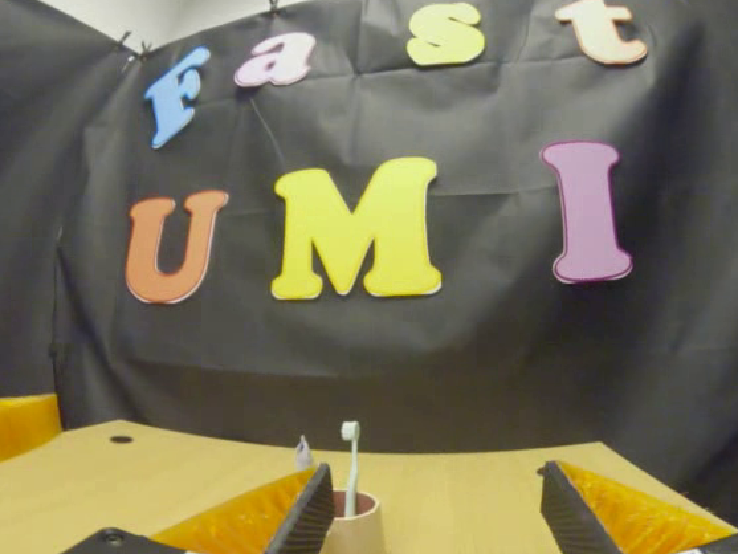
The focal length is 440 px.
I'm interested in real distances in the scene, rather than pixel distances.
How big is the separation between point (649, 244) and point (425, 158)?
482 millimetres

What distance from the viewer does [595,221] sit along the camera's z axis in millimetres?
678

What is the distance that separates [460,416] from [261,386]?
40.5 cm

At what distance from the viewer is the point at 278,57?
1022mm

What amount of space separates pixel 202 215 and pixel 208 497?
0.71 metres

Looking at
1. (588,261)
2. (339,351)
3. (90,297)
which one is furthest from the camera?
(90,297)

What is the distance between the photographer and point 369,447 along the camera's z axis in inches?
30.65

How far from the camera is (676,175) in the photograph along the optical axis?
664mm

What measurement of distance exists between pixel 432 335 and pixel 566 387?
27.0 cm

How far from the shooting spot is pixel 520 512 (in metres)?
0.44

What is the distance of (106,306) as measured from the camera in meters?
1.02

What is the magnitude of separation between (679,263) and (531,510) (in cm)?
56.9

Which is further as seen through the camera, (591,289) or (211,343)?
(211,343)

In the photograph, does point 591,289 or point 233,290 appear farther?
point 233,290

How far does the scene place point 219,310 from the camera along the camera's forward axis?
0.89 metres

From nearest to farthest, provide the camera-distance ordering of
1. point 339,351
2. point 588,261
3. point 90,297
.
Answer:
point 588,261 → point 339,351 → point 90,297

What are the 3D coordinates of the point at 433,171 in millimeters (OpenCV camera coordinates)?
(124, -237, 812)

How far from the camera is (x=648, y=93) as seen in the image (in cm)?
67.7

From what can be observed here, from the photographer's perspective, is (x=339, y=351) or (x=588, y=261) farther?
(x=339, y=351)

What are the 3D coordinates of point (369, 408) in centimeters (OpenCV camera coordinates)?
(-0.6, 28.5, 78.1)

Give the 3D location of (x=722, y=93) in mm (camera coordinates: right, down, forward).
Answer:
(780, -494, 628)

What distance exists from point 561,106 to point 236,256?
2.566ft

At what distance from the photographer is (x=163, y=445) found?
2.541 ft
